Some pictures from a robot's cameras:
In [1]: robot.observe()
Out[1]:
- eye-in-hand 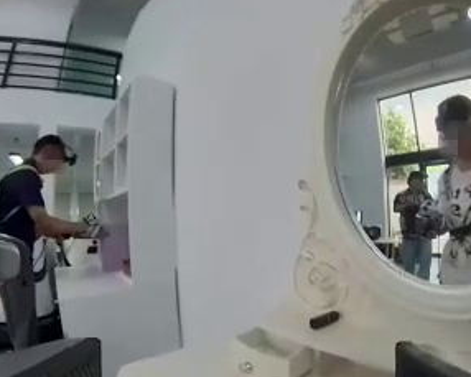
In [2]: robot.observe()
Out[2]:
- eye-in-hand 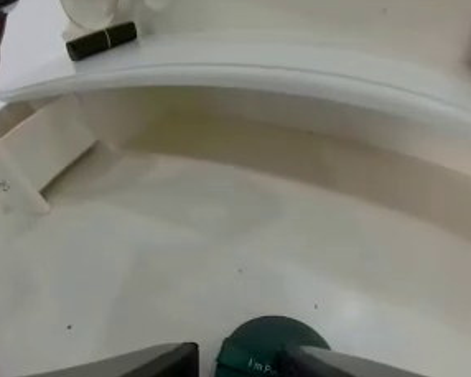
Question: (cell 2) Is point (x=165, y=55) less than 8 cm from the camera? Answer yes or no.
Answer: no

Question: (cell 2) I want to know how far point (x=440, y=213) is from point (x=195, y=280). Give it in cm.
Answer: The distance is about 17.8 cm.

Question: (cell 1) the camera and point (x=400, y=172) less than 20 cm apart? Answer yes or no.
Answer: no

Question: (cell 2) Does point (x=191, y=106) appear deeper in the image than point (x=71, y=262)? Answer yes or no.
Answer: yes

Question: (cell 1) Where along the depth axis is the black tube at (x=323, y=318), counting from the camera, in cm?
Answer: I'd estimate 46.7 cm.

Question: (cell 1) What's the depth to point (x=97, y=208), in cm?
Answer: Estimated at 188.2 cm.

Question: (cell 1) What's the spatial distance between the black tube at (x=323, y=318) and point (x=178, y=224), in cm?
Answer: Looks like 102.7 cm.

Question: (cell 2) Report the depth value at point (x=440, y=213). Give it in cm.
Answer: I'd estimate 15.1 cm.

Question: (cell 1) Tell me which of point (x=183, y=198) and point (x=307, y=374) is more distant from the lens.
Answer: Point (x=183, y=198) is more distant.

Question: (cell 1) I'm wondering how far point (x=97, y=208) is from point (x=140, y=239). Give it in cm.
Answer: Roughly 88.0 cm.

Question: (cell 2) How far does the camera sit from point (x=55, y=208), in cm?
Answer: Around 19.5 cm.

